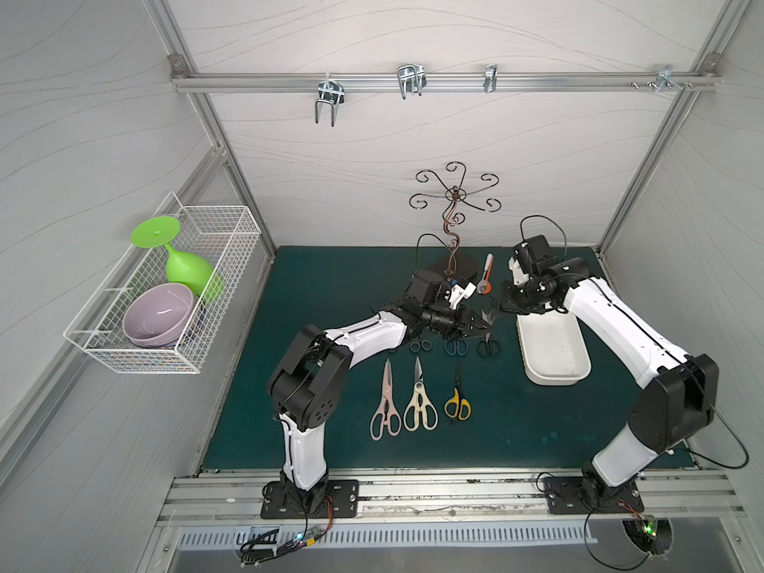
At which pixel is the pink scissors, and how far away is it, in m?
(389, 416), 0.864 m
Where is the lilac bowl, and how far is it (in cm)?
(165, 311), 64.6 cm
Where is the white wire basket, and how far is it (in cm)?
(166, 302), 62.9 cm
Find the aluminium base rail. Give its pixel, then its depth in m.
(414, 497), 0.766 m
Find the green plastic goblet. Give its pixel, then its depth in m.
(207, 283), 0.627 m
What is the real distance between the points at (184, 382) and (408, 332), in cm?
57.4
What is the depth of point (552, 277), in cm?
59.7
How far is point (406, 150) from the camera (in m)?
0.979
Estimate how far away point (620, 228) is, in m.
1.171
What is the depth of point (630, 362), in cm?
50.0
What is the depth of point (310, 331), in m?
0.537
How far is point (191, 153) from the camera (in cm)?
84.9
